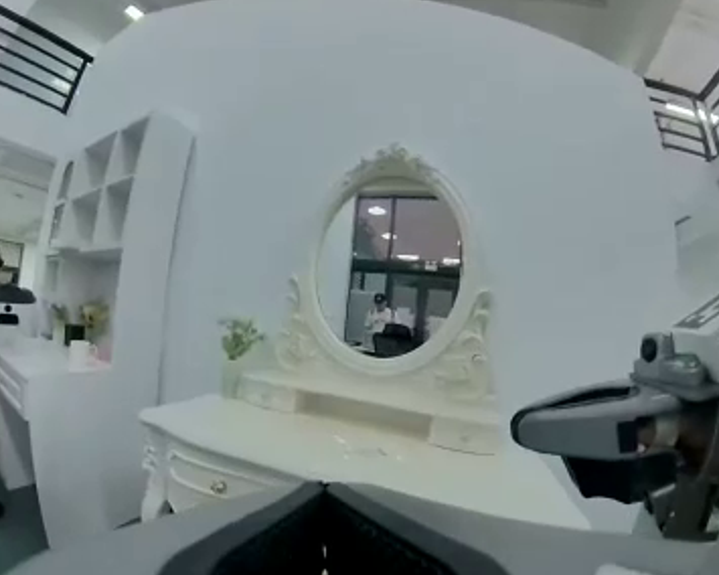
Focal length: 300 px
camera depth of the spot at pixel (140, 100): 167.8 cm
measured depth of the spot at pixel (410, 442): 72.7 cm
the spot at pixel (296, 432) camera depth: 69.8 cm
